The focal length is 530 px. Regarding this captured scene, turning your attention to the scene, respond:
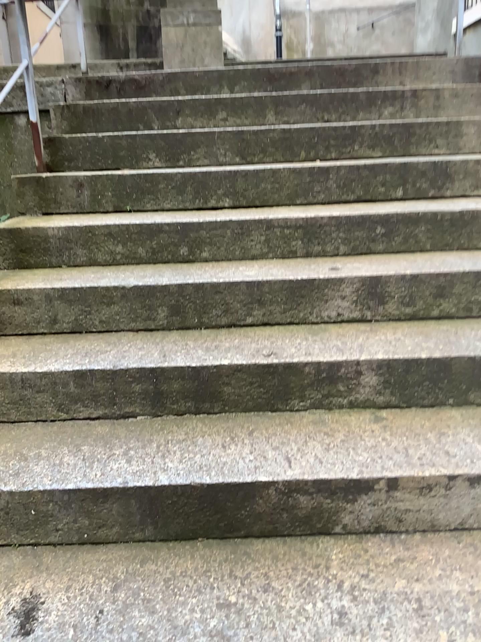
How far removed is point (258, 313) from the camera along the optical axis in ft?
5.82

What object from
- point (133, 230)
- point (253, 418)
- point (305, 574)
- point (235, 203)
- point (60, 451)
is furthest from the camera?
point (235, 203)

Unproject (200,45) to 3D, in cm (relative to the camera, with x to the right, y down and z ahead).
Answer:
(-32, -221, 439)

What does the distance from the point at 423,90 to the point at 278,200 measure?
1146mm

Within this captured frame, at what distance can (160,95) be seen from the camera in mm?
2861

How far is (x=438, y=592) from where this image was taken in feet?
3.68

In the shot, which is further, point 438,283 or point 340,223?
point 340,223

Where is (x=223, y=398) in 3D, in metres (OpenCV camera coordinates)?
(-0.05, 0.25, 1.54)

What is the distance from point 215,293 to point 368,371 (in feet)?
1.84

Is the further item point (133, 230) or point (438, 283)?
point (133, 230)

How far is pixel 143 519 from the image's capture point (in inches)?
51.2

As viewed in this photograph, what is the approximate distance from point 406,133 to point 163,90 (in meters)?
1.31

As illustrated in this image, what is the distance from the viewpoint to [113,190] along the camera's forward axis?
235cm

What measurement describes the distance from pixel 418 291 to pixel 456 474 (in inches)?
27.9

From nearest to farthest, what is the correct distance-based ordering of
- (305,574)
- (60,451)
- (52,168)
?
(305,574)
(60,451)
(52,168)

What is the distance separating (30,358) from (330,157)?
166cm

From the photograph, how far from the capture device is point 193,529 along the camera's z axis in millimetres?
1308

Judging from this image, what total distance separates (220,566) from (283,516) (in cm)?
19

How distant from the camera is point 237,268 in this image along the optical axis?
6.28 feet

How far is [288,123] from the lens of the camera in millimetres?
2697

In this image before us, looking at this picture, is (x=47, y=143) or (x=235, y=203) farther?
(x=47, y=143)

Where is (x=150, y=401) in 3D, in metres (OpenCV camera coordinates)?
(-0.26, 0.25, 1.54)

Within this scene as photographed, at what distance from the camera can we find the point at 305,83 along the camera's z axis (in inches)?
114
